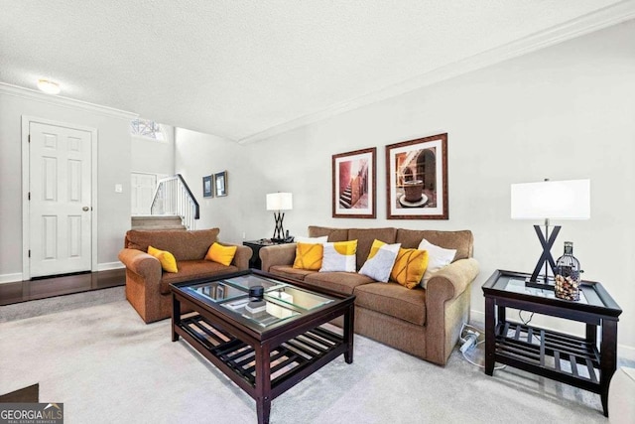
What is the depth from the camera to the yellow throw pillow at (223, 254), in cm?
317.8
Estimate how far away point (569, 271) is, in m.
1.610
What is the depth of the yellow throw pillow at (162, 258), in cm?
263.7
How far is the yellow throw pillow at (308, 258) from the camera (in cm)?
296.0
